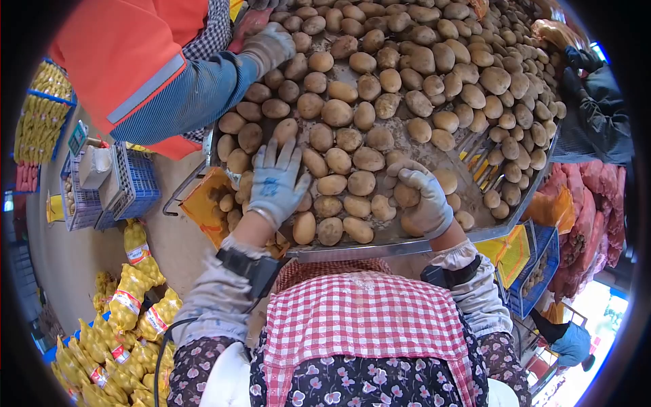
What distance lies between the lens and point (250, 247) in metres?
0.308

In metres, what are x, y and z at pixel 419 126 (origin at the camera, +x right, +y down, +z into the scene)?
(0.200, -0.169, 0.372)

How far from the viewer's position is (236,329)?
24.2cm

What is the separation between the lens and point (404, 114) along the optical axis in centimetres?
40.2

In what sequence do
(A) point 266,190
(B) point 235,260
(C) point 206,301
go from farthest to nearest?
(A) point 266,190 → (B) point 235,260 → (C) point 206,301

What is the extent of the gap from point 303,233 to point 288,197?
9.2cm

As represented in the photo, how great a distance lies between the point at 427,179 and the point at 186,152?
546 millimetres

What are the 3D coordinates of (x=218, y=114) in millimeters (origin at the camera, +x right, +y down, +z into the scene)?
(-141, -129, 236)

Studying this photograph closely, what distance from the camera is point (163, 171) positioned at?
1182 millimetres

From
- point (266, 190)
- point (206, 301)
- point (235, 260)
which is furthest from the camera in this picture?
point (266, 190)

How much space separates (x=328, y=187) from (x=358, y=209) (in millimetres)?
71

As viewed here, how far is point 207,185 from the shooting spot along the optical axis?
22.40 inches

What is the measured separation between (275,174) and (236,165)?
4.17 inches

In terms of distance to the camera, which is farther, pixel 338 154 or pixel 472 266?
pixel 338 154

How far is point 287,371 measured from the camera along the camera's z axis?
0.452 ft

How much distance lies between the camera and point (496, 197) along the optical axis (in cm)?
37.9

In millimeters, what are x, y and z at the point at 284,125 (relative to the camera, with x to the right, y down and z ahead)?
(-74, -164, 385)

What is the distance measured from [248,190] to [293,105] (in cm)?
20.6

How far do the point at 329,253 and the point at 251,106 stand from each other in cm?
37.0

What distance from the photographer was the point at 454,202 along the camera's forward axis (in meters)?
0.400

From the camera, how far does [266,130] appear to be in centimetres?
43.0

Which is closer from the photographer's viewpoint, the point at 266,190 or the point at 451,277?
the point at 451,277
